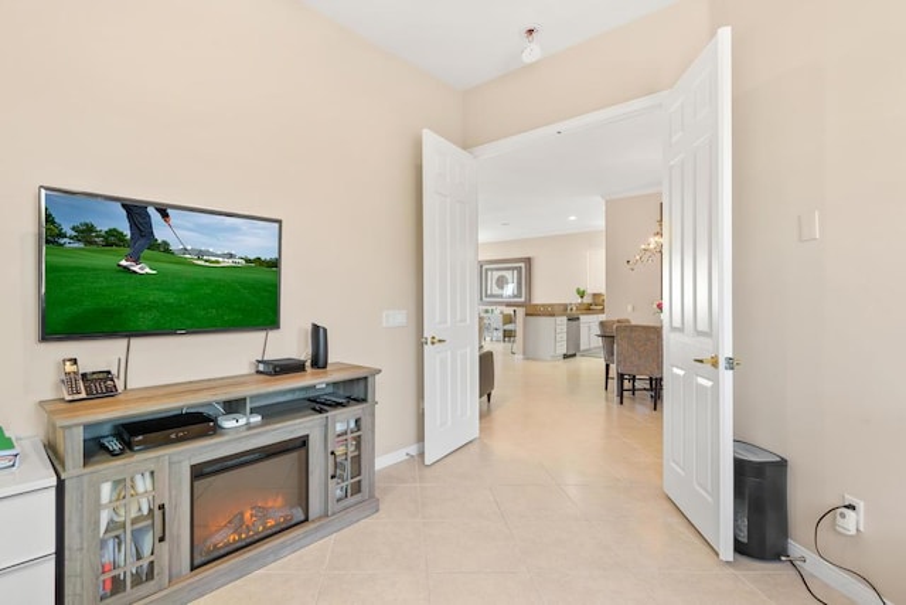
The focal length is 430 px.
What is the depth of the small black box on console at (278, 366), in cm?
230.4
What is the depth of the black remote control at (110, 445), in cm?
166.7
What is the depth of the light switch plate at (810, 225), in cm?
191.1
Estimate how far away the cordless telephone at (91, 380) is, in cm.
173.8
